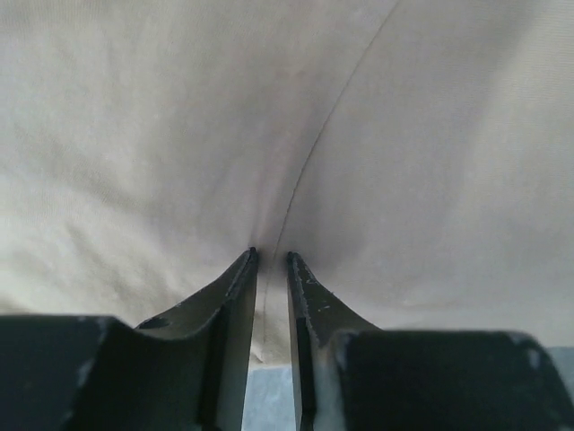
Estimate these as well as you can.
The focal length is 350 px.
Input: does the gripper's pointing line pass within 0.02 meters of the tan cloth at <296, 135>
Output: Nope.
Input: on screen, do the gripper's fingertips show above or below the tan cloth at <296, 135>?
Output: The gripper's fingertips appear below the tan cloth at <296, 135> in the image.
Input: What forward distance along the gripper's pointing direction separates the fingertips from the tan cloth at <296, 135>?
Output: 0.9 inches or so.
